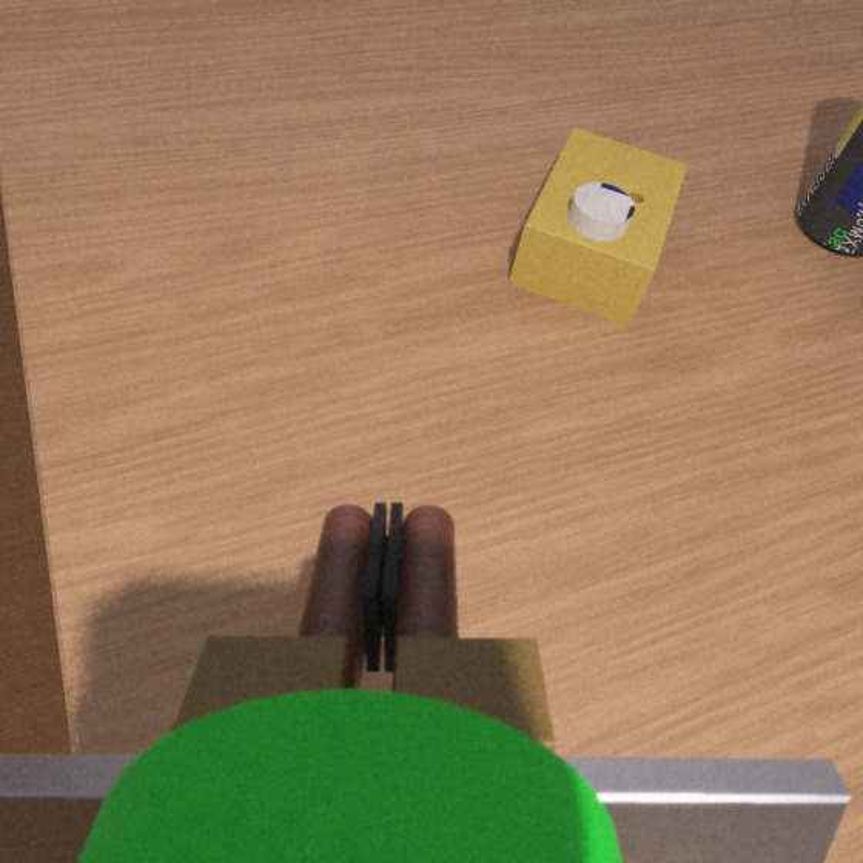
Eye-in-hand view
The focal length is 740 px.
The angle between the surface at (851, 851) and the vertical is 90°.
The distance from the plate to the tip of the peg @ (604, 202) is 0.011 m.
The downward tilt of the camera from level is 55°.
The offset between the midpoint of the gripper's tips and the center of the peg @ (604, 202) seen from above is 0.244 m.
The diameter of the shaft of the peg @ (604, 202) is 0.030 m.
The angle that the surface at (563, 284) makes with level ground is 90°.
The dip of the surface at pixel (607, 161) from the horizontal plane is 0°.
